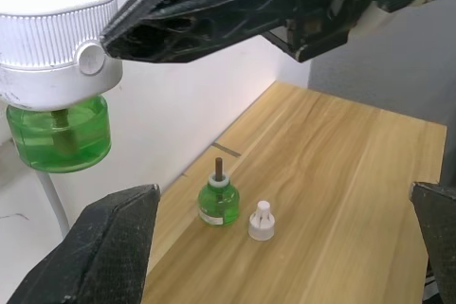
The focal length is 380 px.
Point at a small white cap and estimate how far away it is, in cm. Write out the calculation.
Location: (261, 222)
Edge pixels: (248, 220), (274, 220)
Size in the image = 274 - 248 = 26 px
Actual size ~ 2.7 cm
Distance = focal length * actual size / size in the image = 380 * 2.7 / 26 = 39.5 cm
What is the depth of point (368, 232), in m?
0.418
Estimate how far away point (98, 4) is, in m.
0.121
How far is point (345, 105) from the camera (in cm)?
63.7
